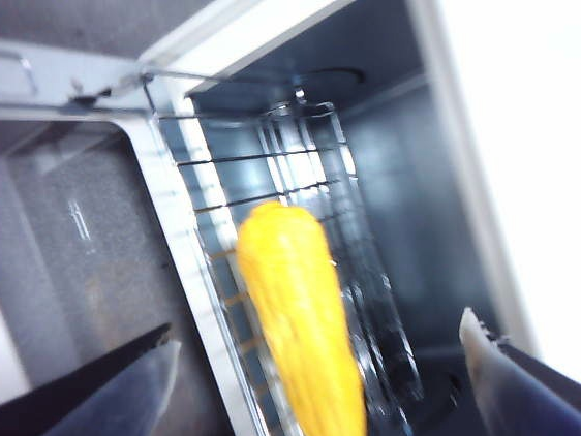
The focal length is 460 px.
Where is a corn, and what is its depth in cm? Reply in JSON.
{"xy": [285, 260], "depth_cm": 21.3}
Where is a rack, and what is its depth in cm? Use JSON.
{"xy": [297, 160], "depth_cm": 37.9}
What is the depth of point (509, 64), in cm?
19.0
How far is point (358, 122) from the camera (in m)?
0.427
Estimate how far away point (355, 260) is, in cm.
41.0
